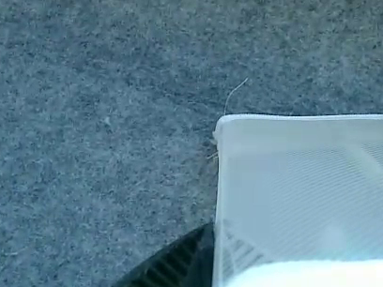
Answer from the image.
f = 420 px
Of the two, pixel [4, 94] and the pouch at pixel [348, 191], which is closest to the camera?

The pouch at pixel [348, 191] is nearer.

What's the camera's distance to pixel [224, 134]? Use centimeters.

I'd estimate 28.0 cm.

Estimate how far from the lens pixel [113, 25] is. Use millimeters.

Pixel [113, 25] sits about 311 mm away.

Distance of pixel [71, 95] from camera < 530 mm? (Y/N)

Y

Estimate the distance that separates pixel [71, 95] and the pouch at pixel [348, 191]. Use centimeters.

They're about 19.6 cm apart.

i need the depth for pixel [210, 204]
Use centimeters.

About 27.6 cm.

